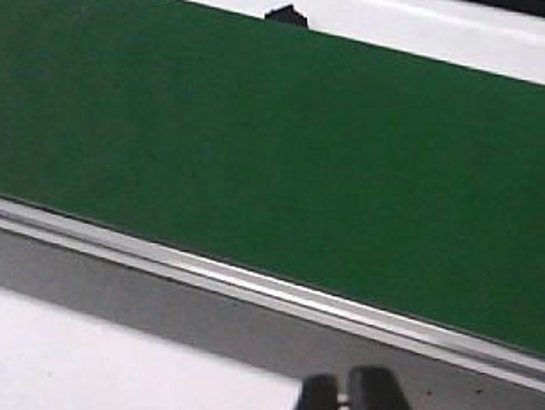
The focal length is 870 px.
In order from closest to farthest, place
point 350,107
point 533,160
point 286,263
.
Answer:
point 286,263
point 533,160
point 350,107

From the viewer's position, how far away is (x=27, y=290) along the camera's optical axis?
42.7 cm

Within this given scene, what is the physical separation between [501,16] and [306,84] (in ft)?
0.68

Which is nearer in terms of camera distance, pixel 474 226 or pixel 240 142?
pixel 474 226

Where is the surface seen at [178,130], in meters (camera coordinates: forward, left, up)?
(0.393, 0.042, 0.033)

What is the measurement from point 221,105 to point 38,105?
83 mm

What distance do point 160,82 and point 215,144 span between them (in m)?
0.05

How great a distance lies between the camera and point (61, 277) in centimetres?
43.1

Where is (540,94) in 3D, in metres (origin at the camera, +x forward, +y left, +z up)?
(0.397, -0.124, 0.051)

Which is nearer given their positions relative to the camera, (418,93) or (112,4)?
(418,93)

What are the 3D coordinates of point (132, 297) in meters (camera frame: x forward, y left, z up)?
(0.421, 0.066, -0.044)

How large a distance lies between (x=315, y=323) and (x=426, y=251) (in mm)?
53

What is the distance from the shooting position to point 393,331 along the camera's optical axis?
32.8 centimetres

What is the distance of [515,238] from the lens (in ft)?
1.12

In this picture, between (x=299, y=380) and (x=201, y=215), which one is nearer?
(x=201, y=215)

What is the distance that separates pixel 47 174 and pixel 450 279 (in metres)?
0.17

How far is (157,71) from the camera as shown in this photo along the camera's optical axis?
0.42m

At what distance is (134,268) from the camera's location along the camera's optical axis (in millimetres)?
370

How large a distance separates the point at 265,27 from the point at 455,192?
0.457 ft

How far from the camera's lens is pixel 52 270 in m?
0.43

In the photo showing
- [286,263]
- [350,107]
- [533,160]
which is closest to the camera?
[286,263]

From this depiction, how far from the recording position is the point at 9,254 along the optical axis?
1.448 ft

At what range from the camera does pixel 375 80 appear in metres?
0.41
